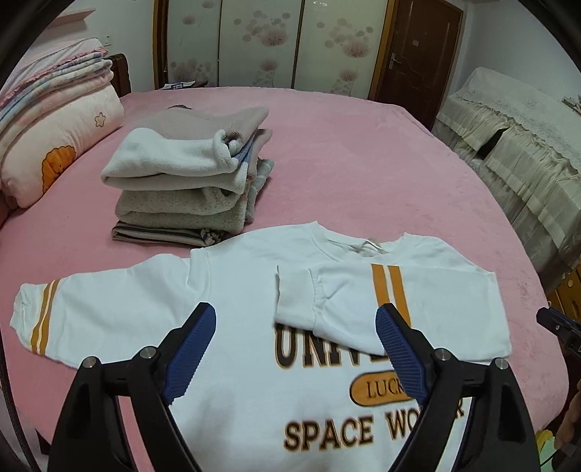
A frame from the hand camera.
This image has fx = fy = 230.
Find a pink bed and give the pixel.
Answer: (350,151)
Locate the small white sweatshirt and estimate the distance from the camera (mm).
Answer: (234,297), 276 mm
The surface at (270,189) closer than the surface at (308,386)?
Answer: No
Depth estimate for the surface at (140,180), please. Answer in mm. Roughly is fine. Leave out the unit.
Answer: 282
